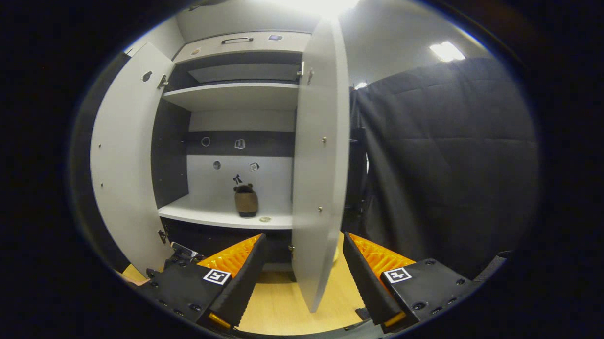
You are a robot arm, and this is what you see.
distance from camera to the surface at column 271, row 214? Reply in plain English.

In this image, the depth of the surface at column 271, row 214 is roughly 48.6 cm.

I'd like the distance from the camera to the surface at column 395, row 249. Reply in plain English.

The distance from the camera to the surface at column 395, row 249 is 74.2 cm.

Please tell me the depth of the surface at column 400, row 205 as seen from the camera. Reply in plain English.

The camera is separated from the surface at column 400, row 205 by 79.7 cm.

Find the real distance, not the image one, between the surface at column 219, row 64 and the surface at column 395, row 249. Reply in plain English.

The distance of the surface at column 219, row 64 from the surface at column 395, row 249 is about 140.8 cm.

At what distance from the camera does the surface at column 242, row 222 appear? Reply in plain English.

Measured from the camera, the surface at column 242, row 222 is 39.5 cm away.

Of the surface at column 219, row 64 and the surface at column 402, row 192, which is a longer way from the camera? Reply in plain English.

Of the pair the surface at column 219, row 64 and the surface at column 402, row 192, the one farther out is the surface at column 402, row 192.

